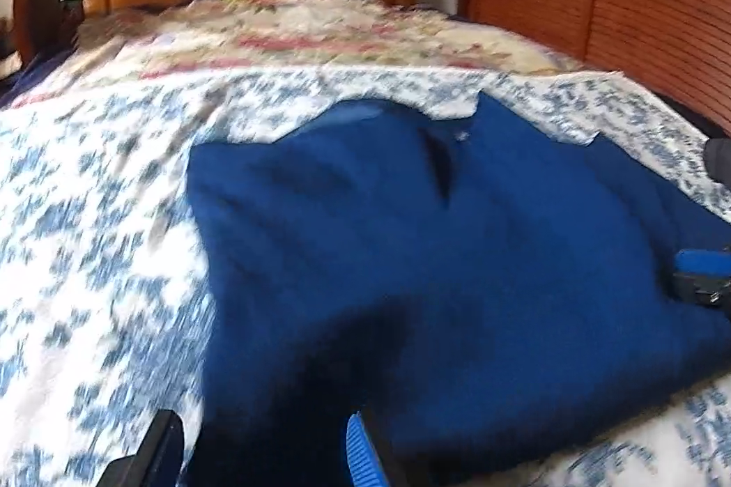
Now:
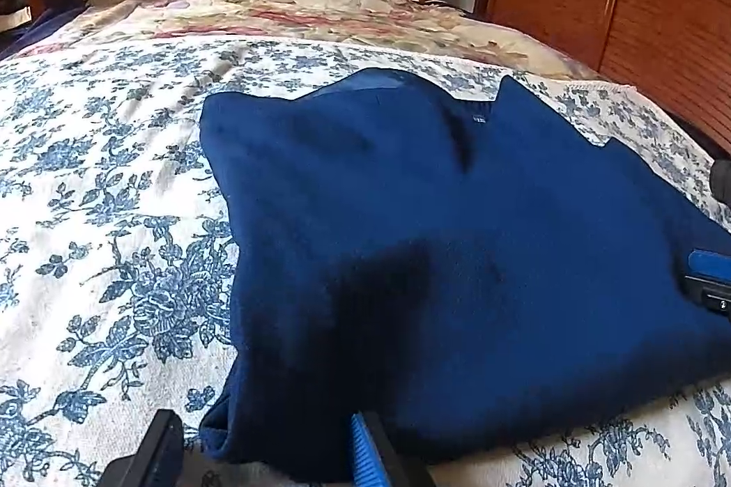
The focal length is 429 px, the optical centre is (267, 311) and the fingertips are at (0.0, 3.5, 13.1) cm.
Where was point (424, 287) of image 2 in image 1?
[399, 337]
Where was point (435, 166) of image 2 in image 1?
[411, 199]
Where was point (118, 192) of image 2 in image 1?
[113, 254]
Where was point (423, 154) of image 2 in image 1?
[400, 188]
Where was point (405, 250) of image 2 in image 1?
[380, 305]
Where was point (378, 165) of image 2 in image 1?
[360, 203]
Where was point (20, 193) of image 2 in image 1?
[23, 259]
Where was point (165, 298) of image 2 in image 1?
[158, 362]
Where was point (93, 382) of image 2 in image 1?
[99, 444]
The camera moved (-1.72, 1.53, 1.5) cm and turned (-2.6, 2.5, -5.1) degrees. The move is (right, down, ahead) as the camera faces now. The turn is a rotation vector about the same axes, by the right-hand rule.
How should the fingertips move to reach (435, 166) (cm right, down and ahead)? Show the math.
In image 1: (411, 199)
Lens distortion: too large to triangulate
Depth by eye ≈ 25.3 cm
Right of the camera ≈ 10.9 cm
Down from the camera ≈ -9.4 cm
Offset = (right, down, depth) - fingertips = (10.9, -9.4, 25.3) - (0.0, 3.5, 13.1) = (10.9, -12.9, 12.2) cm
Would closing now pinch that exact spot? no
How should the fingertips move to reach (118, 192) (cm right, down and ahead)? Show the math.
In image 1: (113, 254)
Lens distortion: too large to triangulate
Depth by eye ≈ 25.4 cm
Right of the camera ≈ -9.5 cm
Down from the camera ≈ -7.5 cm
Offset = (right, down, depth) - fingertips = (-9.5, -7.5, 25.4) - (0.0, 3.5, 13.1) = (-9.5, -11.0, 12.3) cm
Would closing now pinch that exact spot? no
